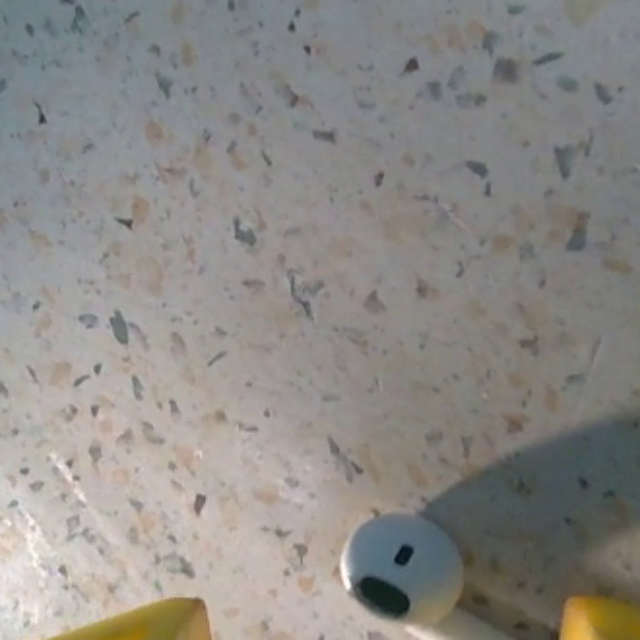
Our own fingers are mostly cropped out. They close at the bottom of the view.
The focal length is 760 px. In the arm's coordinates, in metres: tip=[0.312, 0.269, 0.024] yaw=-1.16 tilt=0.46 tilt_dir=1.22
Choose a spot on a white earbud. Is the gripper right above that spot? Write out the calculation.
White earbud: pixel (402, 569)
Where the gripper would land: (395, 621)
Offset right in the image: about 0.001 m
Offset up in the image: about 0.007 m
Image right, in the arm's axes = (cos(yaw), sin(yaw)) = (cos(-1.16), sin(-1.16)) = (0.399, -0.917)
Image up, in the arm's axes = (-sin(yaw), cos(yaw)) = (0.917, 0.399)
Move = offset right * image right + offset up * image up = 0.001 * (0.399, -0.917) + 0.007 * (0.917, 0.399) = (0.007, 0.002) m
New position = tip + move = (0.312, 0.269) + (0.007, 0.002) = (0.319, 0.271) m
Distance to move = sqrt(0.007^2 + 0.002^2) = 0.007 m
Lined up (within 0.02 m)? 0.007 < 0.02, so yes
